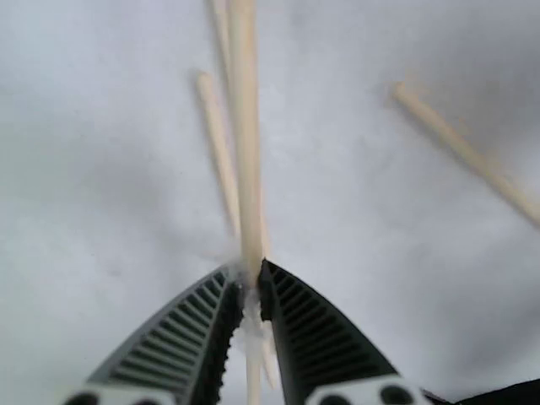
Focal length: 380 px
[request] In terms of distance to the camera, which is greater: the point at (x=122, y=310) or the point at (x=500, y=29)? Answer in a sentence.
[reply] The point at (x=122, y=310) sits farther back.
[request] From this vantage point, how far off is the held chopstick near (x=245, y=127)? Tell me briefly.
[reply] Roughly 14.8 centimetres from the viewpoint.
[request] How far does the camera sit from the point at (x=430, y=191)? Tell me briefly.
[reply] Approximately 16.8 centimetres.
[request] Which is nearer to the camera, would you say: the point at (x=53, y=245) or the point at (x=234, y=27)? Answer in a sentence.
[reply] Pretty sure it's the point at (x=234, y=27).
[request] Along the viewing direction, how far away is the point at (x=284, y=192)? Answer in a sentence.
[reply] That's 16.6 centimetres.
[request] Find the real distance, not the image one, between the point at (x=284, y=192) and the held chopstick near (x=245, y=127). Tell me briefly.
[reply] ~3.4 centimetres
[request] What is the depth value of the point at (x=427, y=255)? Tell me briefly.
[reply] 18.7 centimetres or so.
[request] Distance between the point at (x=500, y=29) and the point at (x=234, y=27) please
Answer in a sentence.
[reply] The distance is about 9.3 centimetres.
